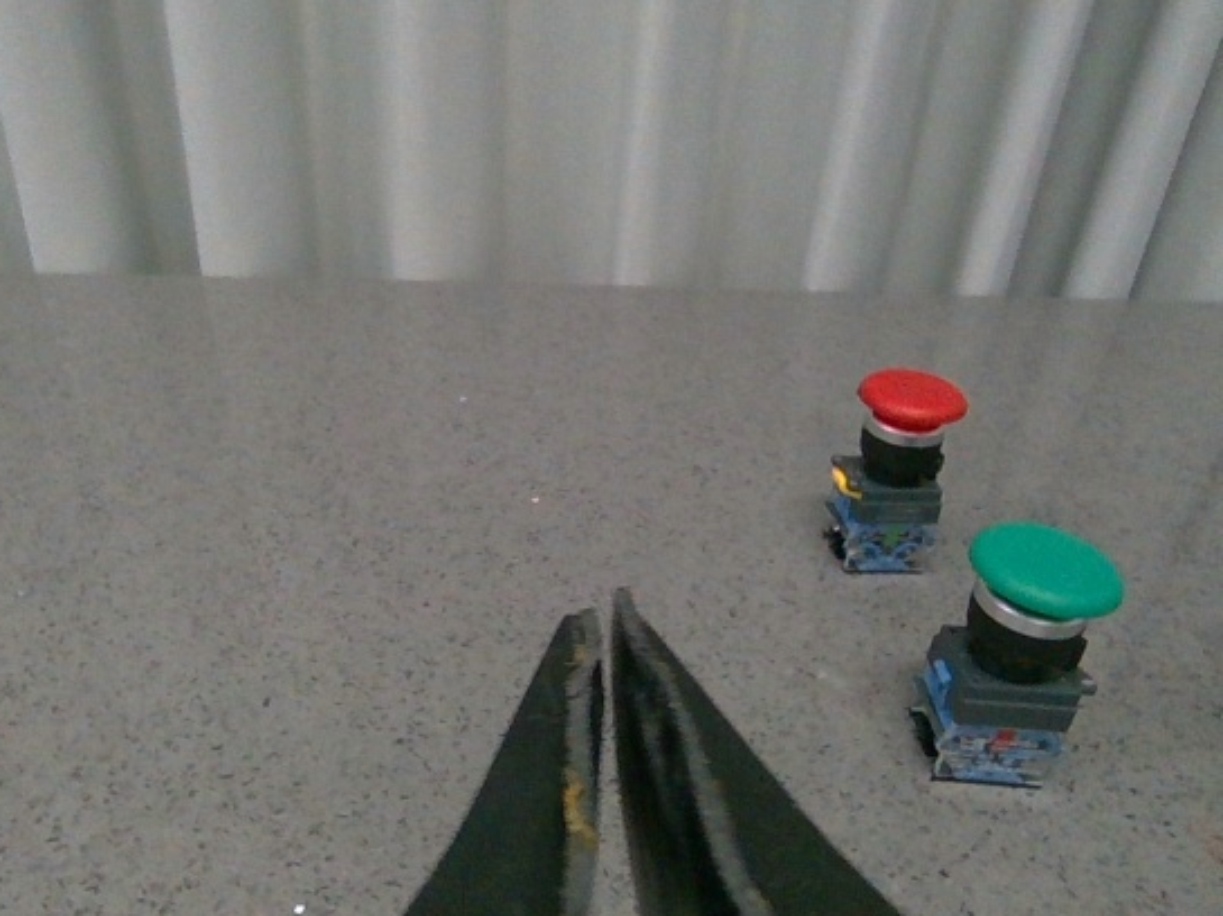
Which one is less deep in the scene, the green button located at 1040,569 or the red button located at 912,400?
green button
